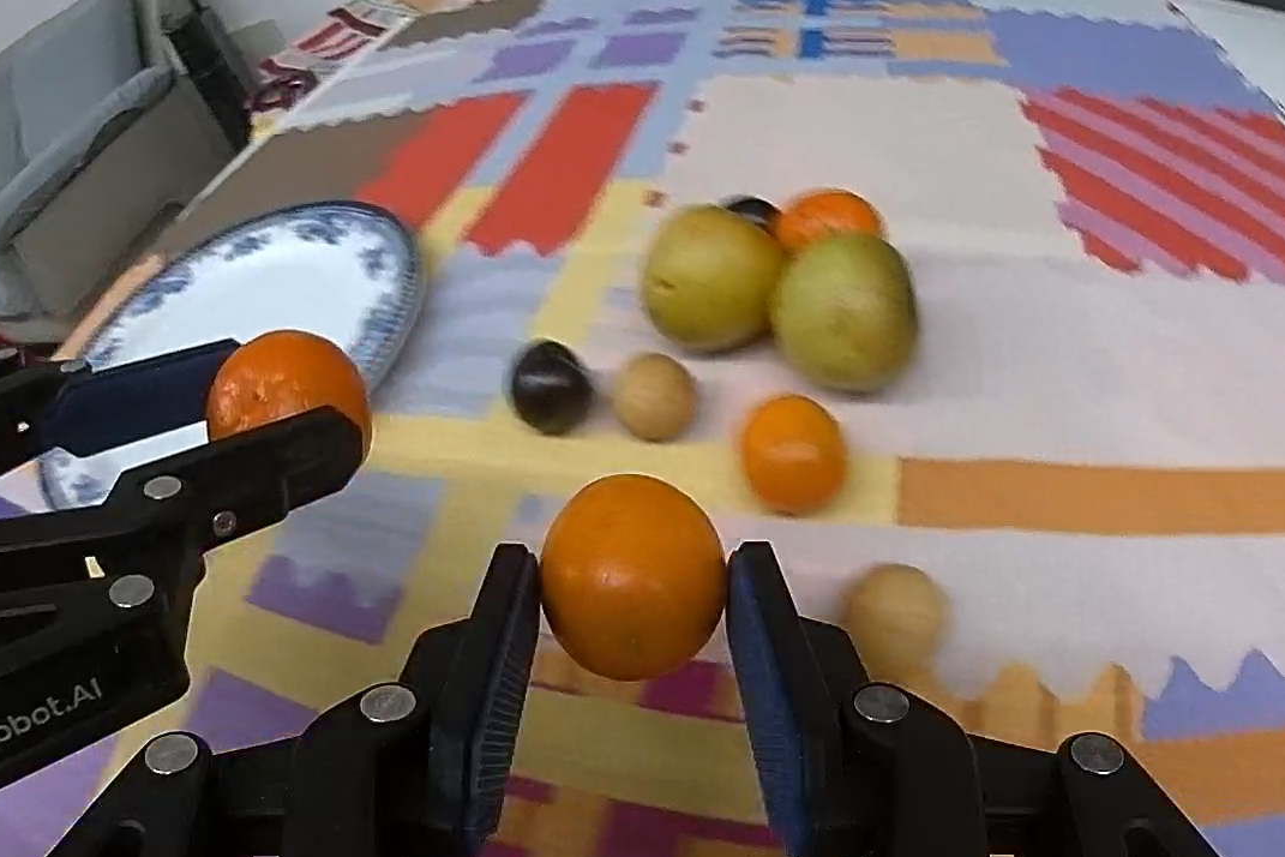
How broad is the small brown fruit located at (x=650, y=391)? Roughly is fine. about 3 cm
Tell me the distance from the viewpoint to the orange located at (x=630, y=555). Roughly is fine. about 11 cm
